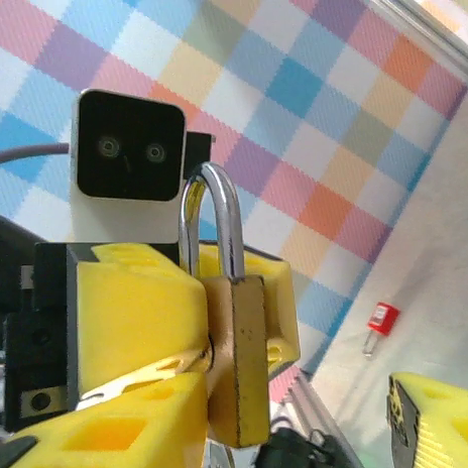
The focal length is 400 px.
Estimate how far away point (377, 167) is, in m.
0.816
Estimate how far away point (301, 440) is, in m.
0.498
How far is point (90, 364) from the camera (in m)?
0.095
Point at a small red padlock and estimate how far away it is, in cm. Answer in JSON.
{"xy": [384, 315], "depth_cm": 61.3}
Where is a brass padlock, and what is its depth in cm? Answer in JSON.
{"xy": [237, 377], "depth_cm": 8.8}
